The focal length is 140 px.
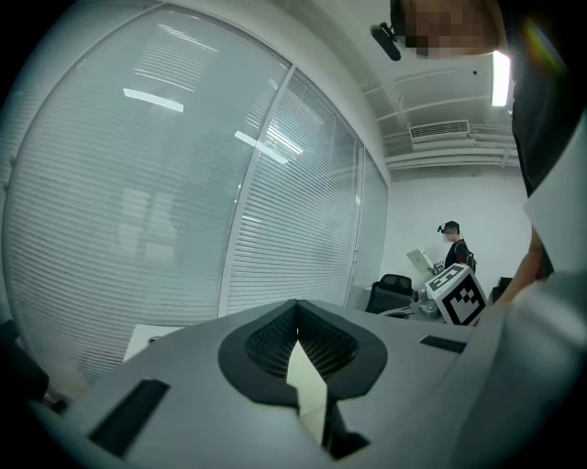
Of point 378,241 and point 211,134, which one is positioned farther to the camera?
point 378,241

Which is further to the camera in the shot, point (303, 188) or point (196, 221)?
point (303, 188)

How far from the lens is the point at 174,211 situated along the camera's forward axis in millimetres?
368

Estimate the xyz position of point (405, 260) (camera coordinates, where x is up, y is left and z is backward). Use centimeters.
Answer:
(-37.6, -159.5, -165.6)

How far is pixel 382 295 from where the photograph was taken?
117.0 cm

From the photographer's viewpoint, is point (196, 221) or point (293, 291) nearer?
point (196, 221)

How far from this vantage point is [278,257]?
66.2cm

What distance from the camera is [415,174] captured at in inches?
69.86

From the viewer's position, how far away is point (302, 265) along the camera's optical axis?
76.8 cm

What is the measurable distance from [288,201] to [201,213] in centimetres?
39.9

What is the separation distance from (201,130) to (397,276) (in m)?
1.708

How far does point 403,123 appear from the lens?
147.9 cm

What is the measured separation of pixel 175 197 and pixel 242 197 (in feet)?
0.794

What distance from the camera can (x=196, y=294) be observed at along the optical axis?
0.424 metres

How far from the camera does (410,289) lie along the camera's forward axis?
958 millimetres

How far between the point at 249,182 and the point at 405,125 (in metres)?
2.636

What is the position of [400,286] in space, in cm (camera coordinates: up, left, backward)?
(-48.5, -98.7, -106.4)

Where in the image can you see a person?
(454, 243)
